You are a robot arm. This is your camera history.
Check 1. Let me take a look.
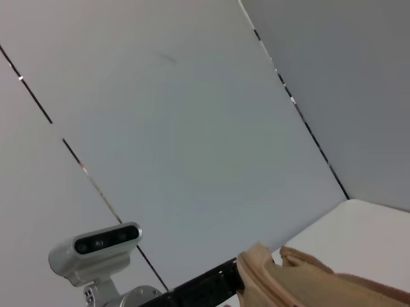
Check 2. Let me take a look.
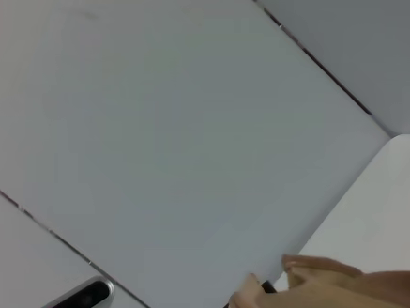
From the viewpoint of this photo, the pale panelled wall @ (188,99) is 75.3 centimetres away.
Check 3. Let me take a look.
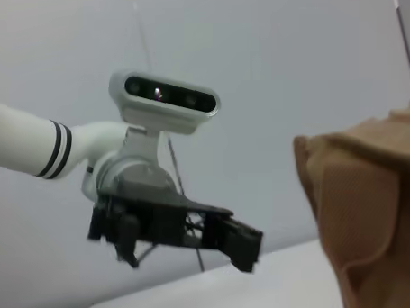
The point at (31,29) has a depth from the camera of 79.8 centimetres.
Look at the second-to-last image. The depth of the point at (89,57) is 72.1 centimetres.
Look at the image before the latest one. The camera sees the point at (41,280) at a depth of 72.6 centimetres.
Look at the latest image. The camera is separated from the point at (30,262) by 80.7 centimetres.
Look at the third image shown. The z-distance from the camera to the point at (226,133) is 85.2 centimetres.
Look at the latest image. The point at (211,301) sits 70.9 centimetres from the camera.
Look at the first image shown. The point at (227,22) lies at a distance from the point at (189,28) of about 7.4 centimetres.
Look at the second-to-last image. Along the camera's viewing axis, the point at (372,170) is 78.0 centimetres out.
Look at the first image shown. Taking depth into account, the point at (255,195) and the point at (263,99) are 18.8 centimetres apart.
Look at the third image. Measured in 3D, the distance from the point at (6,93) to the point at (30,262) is 25.2 centimetres.
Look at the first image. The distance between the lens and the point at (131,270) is 72.4 centimetres.
